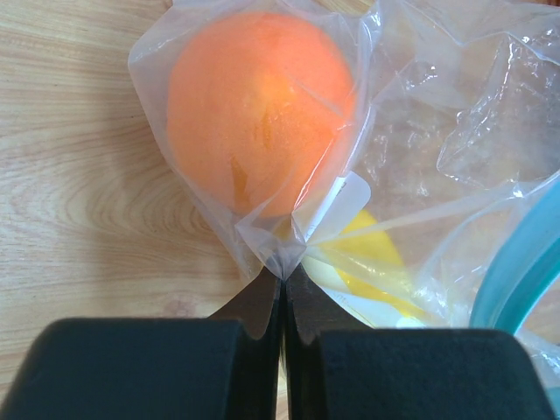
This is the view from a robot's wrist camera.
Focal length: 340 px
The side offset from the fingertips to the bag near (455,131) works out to 5.0 inches to the right.
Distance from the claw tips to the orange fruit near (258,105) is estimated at 2.6 inches.
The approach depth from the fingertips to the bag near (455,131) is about 5.1 inches.
